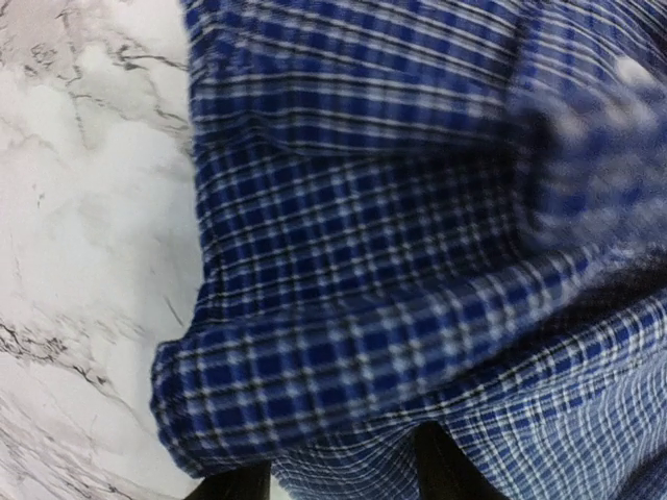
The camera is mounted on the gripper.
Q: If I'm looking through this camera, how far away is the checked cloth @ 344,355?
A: Approximately 2.6 inches.
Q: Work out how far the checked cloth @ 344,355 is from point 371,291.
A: Just about 0.7 inches.
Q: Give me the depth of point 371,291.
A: 3.2 inches.
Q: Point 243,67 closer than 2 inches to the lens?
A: No.
